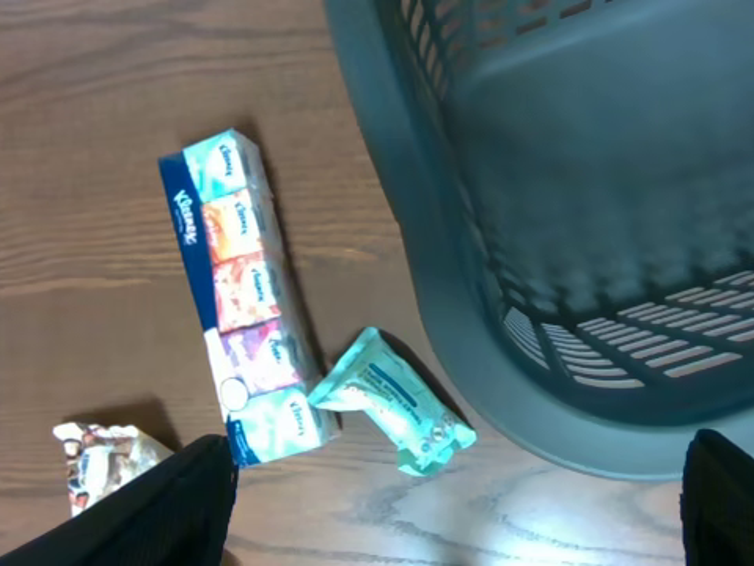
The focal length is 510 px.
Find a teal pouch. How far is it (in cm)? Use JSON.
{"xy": [373, 384], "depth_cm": 40.0}
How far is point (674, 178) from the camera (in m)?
0.395
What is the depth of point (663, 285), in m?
0.390
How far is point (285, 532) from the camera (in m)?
0.449
